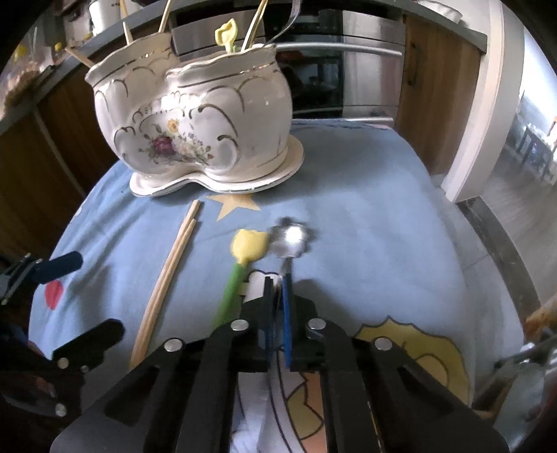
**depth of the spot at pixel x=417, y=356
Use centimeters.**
8.9 centimeters.

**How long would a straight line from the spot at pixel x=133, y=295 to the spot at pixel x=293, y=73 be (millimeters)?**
530 millimeters.

